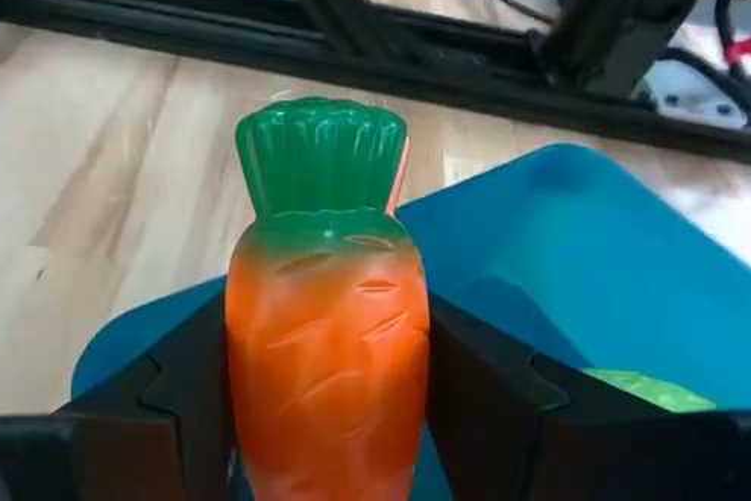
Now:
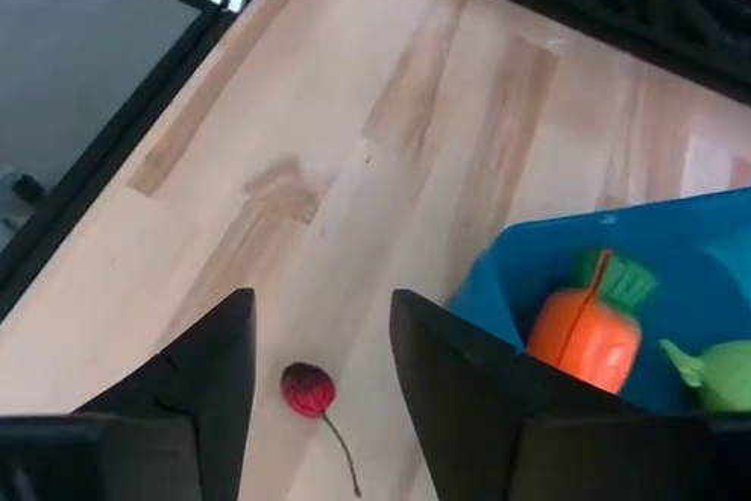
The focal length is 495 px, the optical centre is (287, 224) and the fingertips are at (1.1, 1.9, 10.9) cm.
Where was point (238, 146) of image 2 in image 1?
out of view
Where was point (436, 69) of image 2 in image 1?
[137, 149]
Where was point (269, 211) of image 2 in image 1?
out of view
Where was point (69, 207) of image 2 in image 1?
out of view
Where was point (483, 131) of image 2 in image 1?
[201, 202]
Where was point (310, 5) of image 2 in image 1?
out of view
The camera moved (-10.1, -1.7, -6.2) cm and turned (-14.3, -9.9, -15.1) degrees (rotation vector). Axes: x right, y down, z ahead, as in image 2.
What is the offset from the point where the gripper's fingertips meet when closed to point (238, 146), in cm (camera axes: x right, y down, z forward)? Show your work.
Same point in image 1: out of view, so can't triangulate
Estimated depth ≈ 25.7 cm
Right of the camera = (x - centre x) × depth / focal length = (238 - 287) × 25.7 / 495 = -2.5 cm
Down from the camera = (y - centre y) × depth / focal length = (146 - 224) × 25.7 / 495 = -4.0 cm
Offset = (right, down, depth) - fingertips = (-2.5, -4.0, 25.7) - (1.1, 1.9, 10.9) = (-3.6, -5.9, 14.8) cm
If I closed now, would that point be between the fingertips? no
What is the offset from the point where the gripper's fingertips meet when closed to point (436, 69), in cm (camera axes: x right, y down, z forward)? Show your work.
Same point in image 1: (137, 149)
Lens distortion: small
With the camera's turn undone = (137, 149) rotated by (14.3, 9.9, 15.1) degrees = (260, -7)
Parallax in x = 260 - 436 = -176 px
Pixels from centre = 260 - 287 = -27 px
Depth = (focal length × move right - pixels from centre × move ahead) / parallax = (495 × (-10.1) - (-27) × (-6.2)) / (-176) = (-4999.5 - 167.4) / (-176) = -5166.9 / (-176) = 29.4 cm
Right of the camera = (x - centre x) × depth / focal length = (436 - 287) × 29.4 / 495 = 8.8 cm
Down from the camera = (y - centre y) × depth / focal length = (69 - 224) × 29.4 / 495 = -9.2 cm
Offset = (right, down, depth) - fingertips = (8.8, -9.2, 29.4) - (1.1, 1.9, 10.9) = (7.7, -11.1, 18.5) cm
If I closed now, would that point be between the fingertips? no
